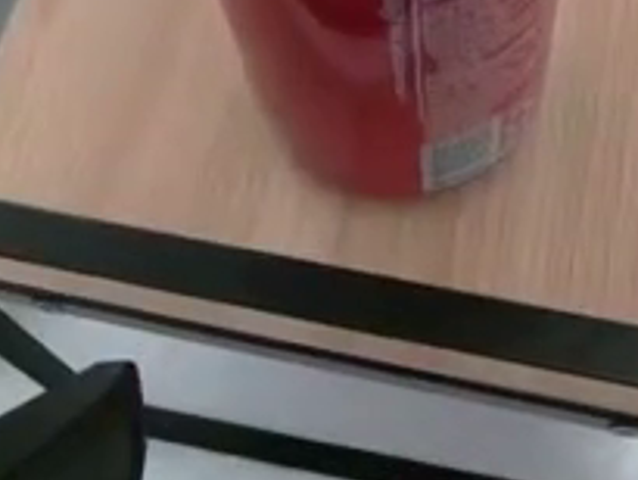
Is the surface at 511,154 set back farther from the camera than the surface at 244,310?
(1) Yes
(2) No
Answer: 1
Now find how far the surface at 431,7 is from the surface at 583,360.
(1) 6.8 cm
(2) 4.7 cm
Answer: 1
the depth at the surface at 499,475?
(1) 34.8 cm
(2) 22.9 cm
Answer: 1
Is the surface at 583,360 further away from the camera than the surface at 623,123?
(1) No
(2) Yes
Answer: 1
Work out how far the surface at 431,7 is from the camera's viewpoint.
(1) 26.6 cm
(2) 15.3 cm
(3) 46.4 cm
Answer: 2
Report the depth value at the surface at 561,456.
(1) 34.7 cm
(2) 7.8 cm
(3) 3.7 cm
(4) 16.4 cm
Answer: 1
Calculate the distance from the surface at 499,475 to the surface at 244,310.
(1) 40.1 cm
(2) 19.1 cm
Answer: 2
